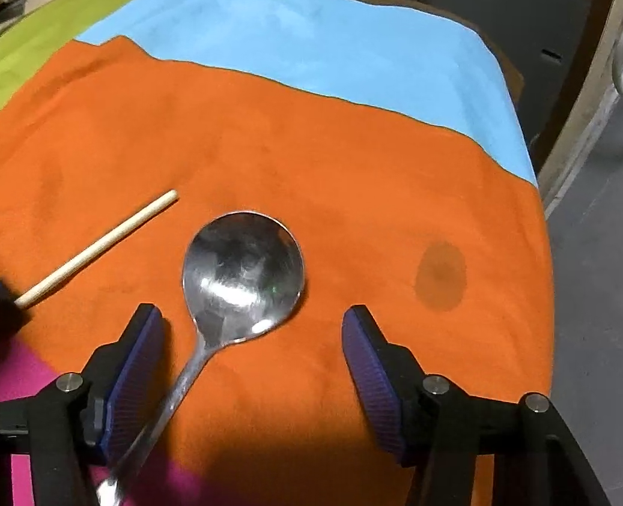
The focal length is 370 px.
Between the point at (472, 145) and the point at (215, 472), what's closest to the camera?
(A) the point at (472, 145) (B) the point at (215, 472)
B
Depth-wise, how much farther is the colour-block tablecloth at (312, 54) than the point at (122, 391)?
(A) 150 mm (B) 89 mm
A
Okay, the point at (179, 60) versus the steel spoon at (243, 271): which one's closer to the camera?
(A) the steel spoon at (243, 271) (B) the point at (179, 60)
A
If you measured from the camera, would the point at (394, 371) or the point at (190, 219) be closer?
(A) the point at (190, 219) (B) the point at (394, 371)
B
How far does the camera sit from the dark stain at (441, 274)?
(A) 316 mm (B) 66 mm (C) 145 mm (D) 30 mm
C
Determine whether the point at (120, 150) is positioned at a distance of less than 400 mm from the camera.
(A) Yes (B) No
A
Straight-line distance, the point at (190, 219) to the point at (122, 391)?
(A) 159 mm (B) 87 mm (C) 292 mm (D) 47 mm
B
